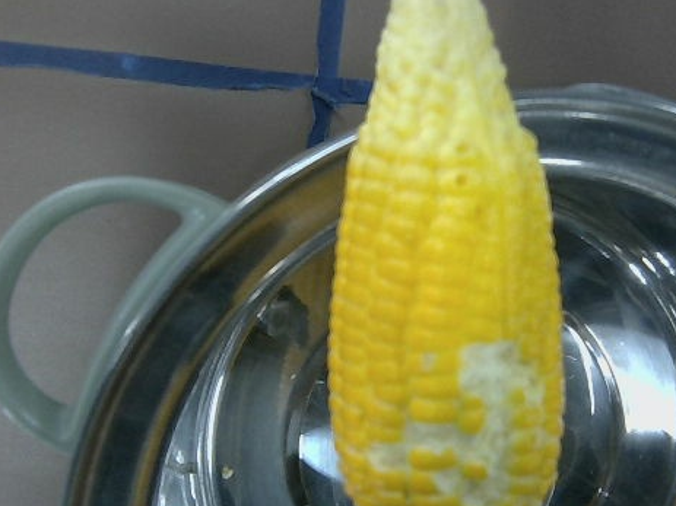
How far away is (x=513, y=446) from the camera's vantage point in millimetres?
125

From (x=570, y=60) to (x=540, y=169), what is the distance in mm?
165

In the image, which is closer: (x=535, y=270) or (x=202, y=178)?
(x=535, y=270)

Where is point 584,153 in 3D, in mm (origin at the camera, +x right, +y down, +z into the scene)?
(60, -24, 160)

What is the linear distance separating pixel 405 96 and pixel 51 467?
22.9 centimetres

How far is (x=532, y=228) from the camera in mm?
126

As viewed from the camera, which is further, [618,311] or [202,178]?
[202,178]

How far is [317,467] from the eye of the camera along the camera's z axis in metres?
0.25

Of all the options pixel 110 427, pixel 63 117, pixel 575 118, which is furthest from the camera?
pixel 63 117

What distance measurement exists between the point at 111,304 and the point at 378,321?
0.17m

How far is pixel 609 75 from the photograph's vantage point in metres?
0.27

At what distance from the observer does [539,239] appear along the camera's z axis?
127 mm

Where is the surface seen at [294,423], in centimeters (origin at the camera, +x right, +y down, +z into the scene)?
(-1.6, 6.2, 24.2)

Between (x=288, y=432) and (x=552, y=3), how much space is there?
196 mm

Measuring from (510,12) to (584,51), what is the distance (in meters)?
0.04

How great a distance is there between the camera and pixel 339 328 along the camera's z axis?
138 mm

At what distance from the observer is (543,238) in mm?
128

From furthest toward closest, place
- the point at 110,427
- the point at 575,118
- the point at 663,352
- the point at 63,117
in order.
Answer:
the point at 63,117
the point at 663,352
the point at 110,427
the point at 575,118

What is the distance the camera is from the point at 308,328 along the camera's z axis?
225mm

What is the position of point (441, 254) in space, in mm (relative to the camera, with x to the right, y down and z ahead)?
(19, 0, 123)

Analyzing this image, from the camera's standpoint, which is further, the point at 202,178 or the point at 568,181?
the point at 202,178

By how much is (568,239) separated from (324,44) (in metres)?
0.12

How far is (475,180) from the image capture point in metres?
0.12
